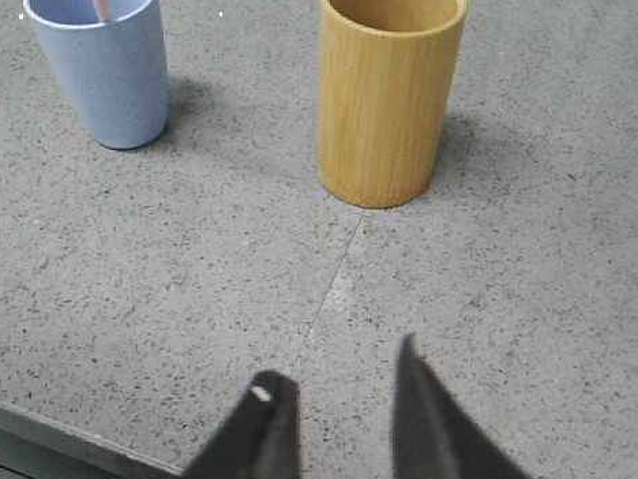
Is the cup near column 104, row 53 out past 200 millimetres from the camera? yes
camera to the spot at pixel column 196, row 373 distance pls 361 millimetres
